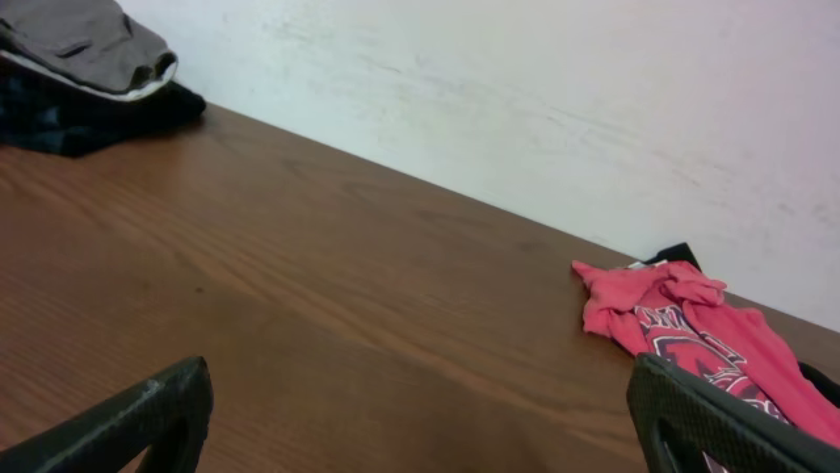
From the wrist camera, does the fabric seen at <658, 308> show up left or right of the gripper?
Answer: Right.
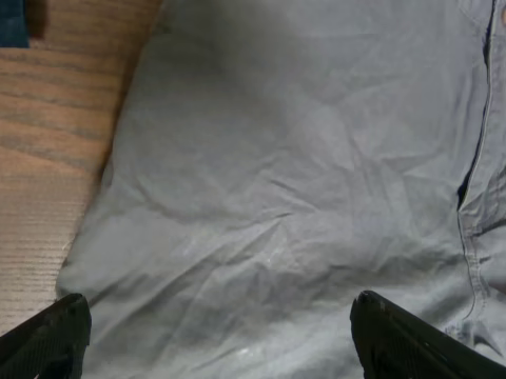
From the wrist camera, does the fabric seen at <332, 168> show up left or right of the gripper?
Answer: Right.
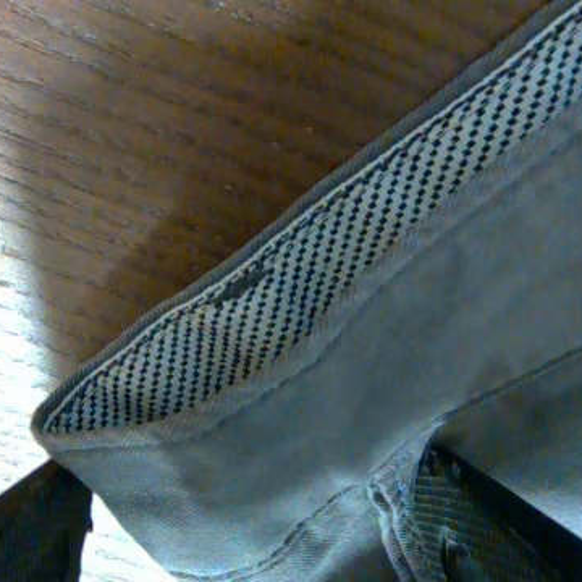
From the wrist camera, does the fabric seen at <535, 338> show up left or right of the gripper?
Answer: Right.
